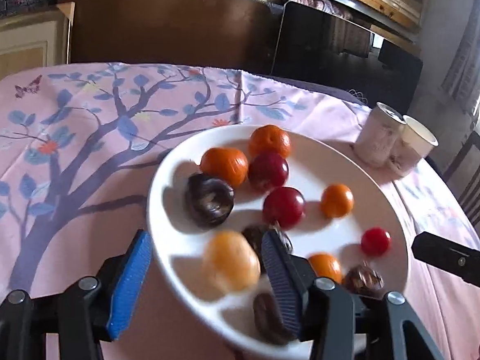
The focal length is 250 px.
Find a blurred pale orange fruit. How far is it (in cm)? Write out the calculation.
Location: (230, 265)
Endpoints: (206, 273), (254, 252)
Size in the image = √((254 - 206)² + (273 - 252)²) = 52 px
True size ≈ 3.4 cm
Depth = focal length × true size / size in the image = 250 × 3.4 / 52 = 16.3 cm
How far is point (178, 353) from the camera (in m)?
0.137
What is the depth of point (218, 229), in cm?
21.1
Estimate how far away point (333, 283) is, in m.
0.071
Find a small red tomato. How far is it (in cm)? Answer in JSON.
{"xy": [376, 241], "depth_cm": 19.1}
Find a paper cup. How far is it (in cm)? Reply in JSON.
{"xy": [414, 145], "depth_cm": 29.0}
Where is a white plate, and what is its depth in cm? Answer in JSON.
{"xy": [299, 145], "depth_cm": 29.6}
